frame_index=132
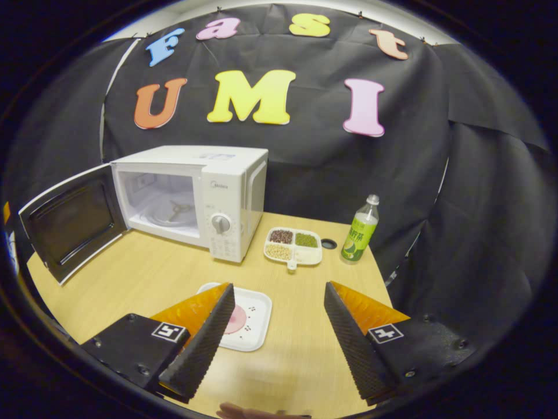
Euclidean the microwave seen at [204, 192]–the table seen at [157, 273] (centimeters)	24.7
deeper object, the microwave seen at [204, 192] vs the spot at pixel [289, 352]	microwave seen at [204, 192]
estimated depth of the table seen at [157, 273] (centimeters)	34.0
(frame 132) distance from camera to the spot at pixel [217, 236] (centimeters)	37.6
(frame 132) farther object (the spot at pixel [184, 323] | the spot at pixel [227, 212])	spot at pixel [227, 212]
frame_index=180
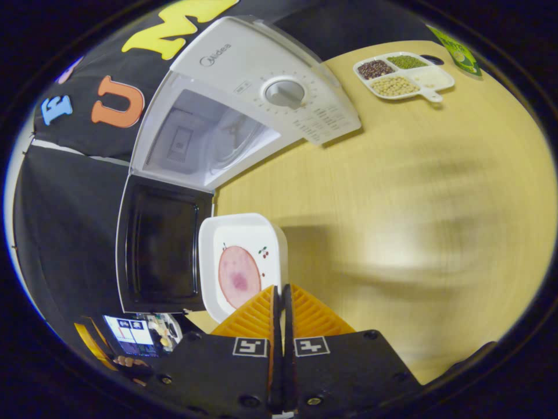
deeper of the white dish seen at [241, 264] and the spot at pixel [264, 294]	white dish seen at [241, 264]
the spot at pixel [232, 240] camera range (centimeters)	22.3
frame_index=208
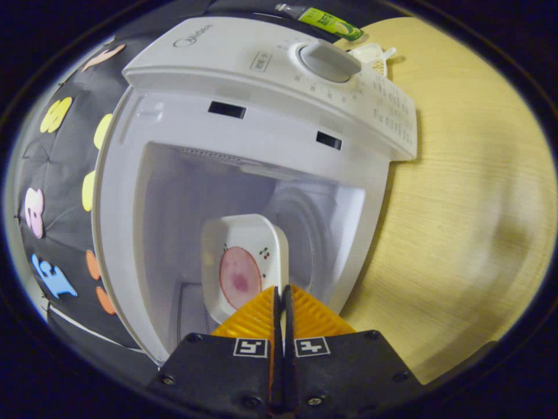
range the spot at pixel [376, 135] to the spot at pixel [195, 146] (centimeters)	13.0
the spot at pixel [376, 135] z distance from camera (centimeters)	11.9
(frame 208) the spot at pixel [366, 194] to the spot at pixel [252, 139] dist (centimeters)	11.3
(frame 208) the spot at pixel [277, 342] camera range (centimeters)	6.7
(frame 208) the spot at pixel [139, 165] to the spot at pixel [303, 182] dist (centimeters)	22.7
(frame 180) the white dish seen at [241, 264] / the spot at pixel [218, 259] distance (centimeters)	5.3
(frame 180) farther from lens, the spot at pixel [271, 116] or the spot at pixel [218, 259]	spot at pixel [218, 259]
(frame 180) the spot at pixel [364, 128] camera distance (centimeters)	21.6
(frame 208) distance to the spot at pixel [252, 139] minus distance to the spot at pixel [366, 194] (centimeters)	-4.4
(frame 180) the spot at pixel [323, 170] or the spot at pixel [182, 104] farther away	spot at pixel [182, 104]
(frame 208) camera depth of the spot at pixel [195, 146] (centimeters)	10.3
